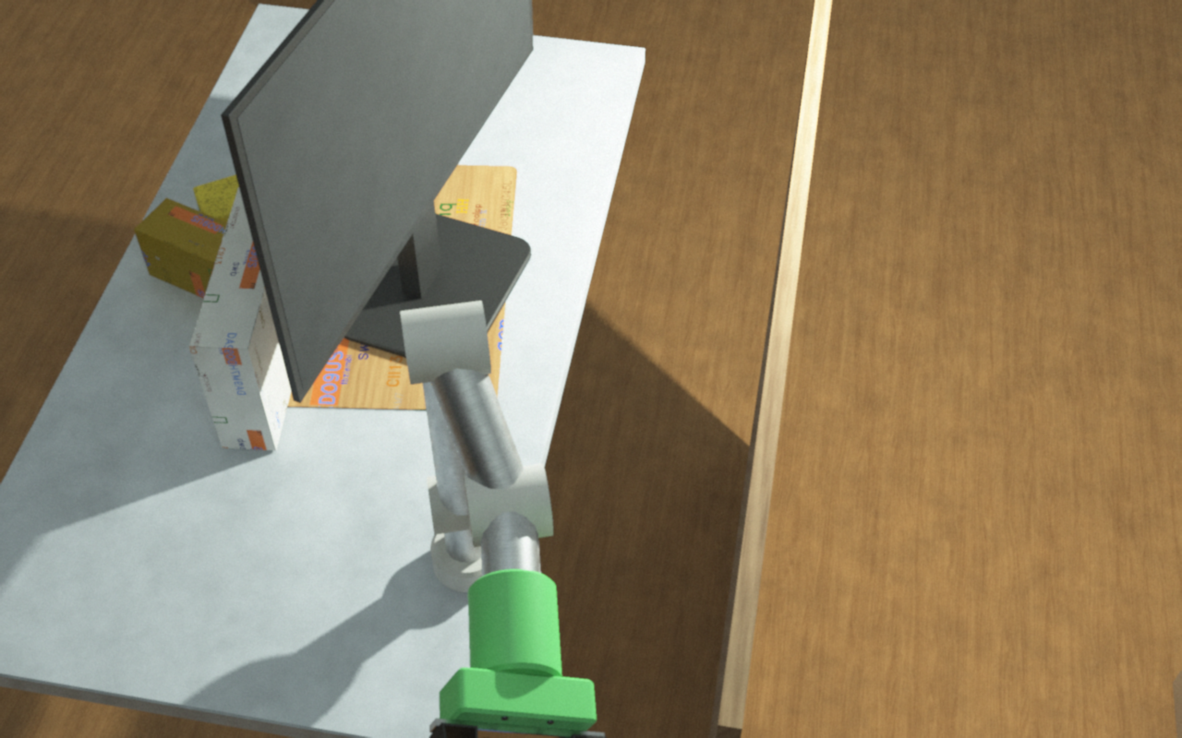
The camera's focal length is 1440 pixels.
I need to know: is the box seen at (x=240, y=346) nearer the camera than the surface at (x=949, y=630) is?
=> Yes.
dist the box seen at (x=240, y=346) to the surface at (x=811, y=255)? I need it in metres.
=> 1.80
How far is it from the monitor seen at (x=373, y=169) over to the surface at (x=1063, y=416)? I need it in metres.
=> 1.76
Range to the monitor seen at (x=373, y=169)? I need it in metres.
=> 1.43
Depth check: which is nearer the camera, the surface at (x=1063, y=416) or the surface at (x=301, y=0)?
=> surface at (x=1063, y=416)
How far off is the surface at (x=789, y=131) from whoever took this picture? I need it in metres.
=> 3.27
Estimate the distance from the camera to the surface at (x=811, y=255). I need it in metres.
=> 3.02
